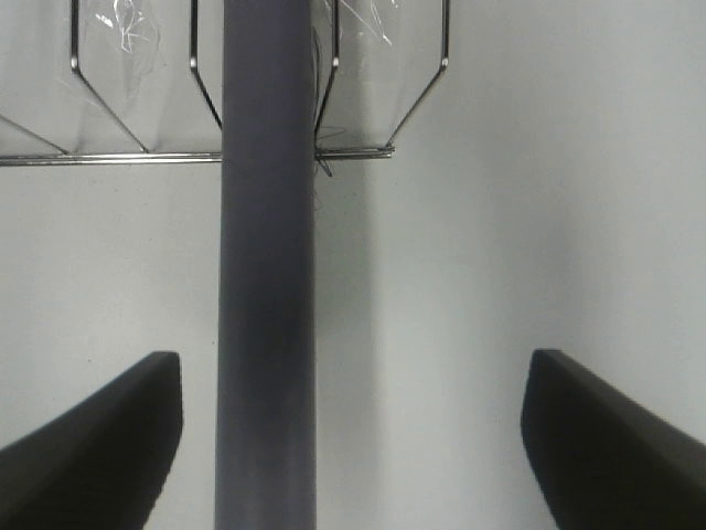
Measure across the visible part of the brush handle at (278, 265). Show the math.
Real span ≈ 2.7 cm
Endpoints: (220, 265), (313, 265)
Span in pixels = 313 - 220 = 93 px
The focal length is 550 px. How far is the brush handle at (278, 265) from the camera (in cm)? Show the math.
Depth = focal length · real span / span in pixels = 550 · 2.7 / 93 = 16.0 cm
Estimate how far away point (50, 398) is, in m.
0.252
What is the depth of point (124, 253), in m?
0.254
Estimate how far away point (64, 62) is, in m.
0.250
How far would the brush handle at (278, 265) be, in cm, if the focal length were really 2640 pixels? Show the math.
Depth = focal length · real span / span in pixels = 2640 · 2.7 / 93 = 76.6 cm
